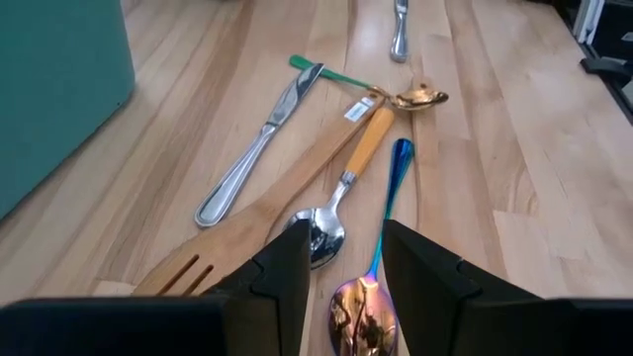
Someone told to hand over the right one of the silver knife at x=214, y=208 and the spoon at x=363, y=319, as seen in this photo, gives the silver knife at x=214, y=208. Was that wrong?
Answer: Yes.
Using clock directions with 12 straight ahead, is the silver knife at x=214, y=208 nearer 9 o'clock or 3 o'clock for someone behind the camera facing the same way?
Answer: 9 o'clock.
